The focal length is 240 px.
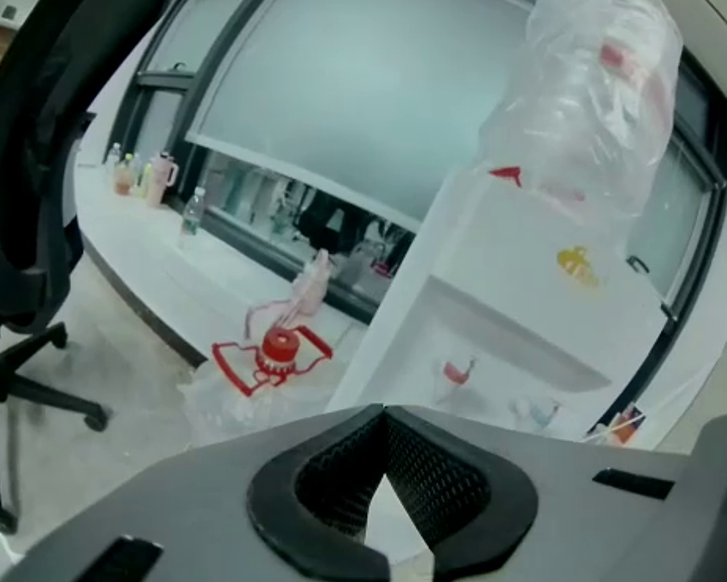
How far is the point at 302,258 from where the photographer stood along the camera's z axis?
1.07 meters

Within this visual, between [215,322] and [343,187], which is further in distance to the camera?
[343,187]

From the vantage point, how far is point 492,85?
25.91 inches

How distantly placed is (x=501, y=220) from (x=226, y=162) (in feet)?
4.51

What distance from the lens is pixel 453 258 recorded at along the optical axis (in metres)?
0.20

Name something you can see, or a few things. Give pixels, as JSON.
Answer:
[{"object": "black office chair", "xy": [18, 203]}, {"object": "white water dispenser", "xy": [498, 276]}]

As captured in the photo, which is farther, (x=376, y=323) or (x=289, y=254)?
(x=289, y=254)

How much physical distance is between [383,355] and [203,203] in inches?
34.15

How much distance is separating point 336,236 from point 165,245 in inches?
26.24

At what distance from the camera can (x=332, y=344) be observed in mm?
714

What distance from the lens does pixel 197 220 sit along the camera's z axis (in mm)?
732

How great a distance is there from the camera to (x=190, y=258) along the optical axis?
73.3cm

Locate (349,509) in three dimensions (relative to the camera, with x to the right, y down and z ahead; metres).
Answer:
(-0.007, 0.086, 0.074)

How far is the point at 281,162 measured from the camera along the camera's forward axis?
91.8 cm

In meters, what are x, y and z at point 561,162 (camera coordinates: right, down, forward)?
(0.216, -0.143, 0.193)

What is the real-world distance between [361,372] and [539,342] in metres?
0.19

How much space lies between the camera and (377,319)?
231 mm

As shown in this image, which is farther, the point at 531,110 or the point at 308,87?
the point at 308,87
